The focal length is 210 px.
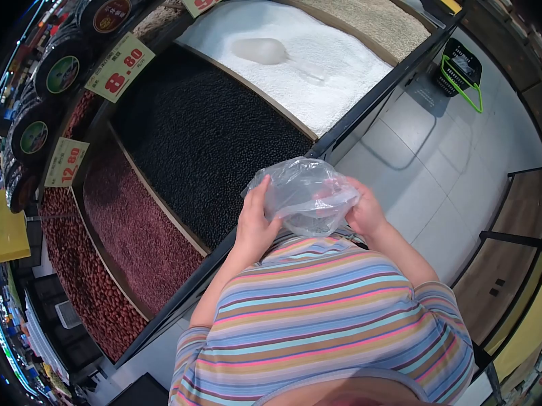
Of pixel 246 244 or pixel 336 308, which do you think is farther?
pixel 246 244

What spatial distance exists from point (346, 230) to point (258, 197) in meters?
0.208

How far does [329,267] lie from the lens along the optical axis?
252 millimetres

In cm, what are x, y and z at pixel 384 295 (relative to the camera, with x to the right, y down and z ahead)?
(13.2, 10.8, 20.0)

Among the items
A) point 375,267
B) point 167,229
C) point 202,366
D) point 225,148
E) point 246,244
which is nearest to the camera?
point 202,366

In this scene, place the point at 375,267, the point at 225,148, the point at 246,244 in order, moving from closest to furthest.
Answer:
the point at 375,267 < the point at 246,244 < the point at 225,148

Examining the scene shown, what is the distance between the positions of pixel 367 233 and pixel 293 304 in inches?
7.60

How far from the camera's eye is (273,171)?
15.13 inches

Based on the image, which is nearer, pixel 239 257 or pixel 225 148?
pixel 239 257

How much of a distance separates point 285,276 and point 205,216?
368mm

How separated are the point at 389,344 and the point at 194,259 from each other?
1.935 feet

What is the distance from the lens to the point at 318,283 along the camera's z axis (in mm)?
236

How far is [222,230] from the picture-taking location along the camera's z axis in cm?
55.5

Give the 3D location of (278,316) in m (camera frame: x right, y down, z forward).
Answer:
(0.007, 0.126, 0.207)

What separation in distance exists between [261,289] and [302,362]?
11.3 cm

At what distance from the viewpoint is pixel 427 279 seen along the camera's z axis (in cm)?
29.7

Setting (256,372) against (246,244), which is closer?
(256,372)

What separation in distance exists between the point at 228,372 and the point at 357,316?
15.2cm

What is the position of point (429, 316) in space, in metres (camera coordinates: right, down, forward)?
(0.191, 0.136, 0.168)

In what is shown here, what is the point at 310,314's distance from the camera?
0.201m

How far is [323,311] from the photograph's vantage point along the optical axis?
7.90 inches

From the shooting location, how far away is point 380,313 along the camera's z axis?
0.179 m

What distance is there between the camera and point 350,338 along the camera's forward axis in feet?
0.535
